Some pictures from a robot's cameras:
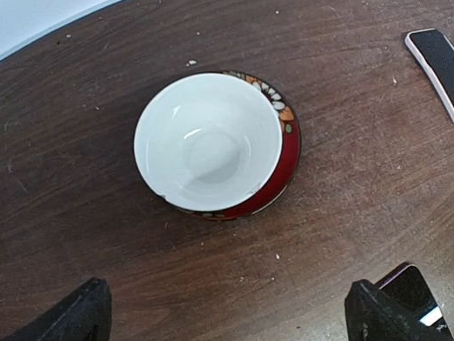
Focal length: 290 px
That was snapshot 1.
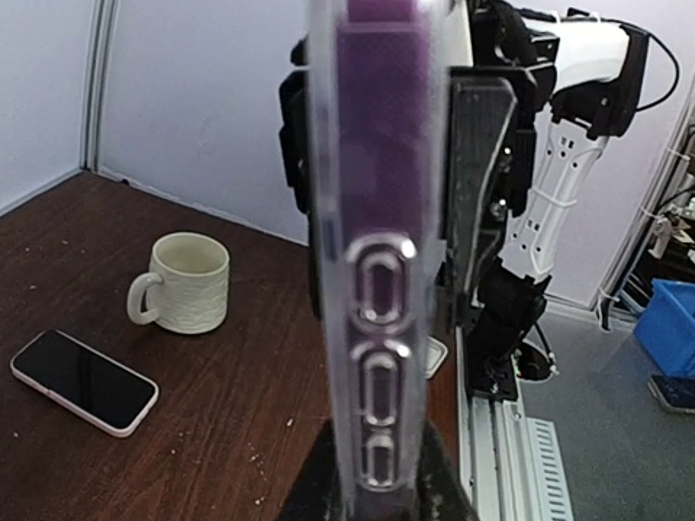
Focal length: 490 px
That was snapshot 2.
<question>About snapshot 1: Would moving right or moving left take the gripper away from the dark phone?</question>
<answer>left</answer>
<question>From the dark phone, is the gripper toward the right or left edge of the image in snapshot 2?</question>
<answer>right</answer>
